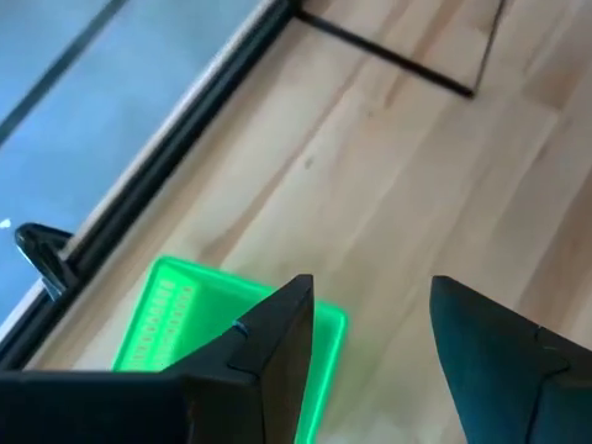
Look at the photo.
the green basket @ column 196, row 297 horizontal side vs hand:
left
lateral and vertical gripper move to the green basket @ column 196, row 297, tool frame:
left by 13.6 cm / down by 11.9 cm
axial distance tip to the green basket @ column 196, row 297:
20.3 cm
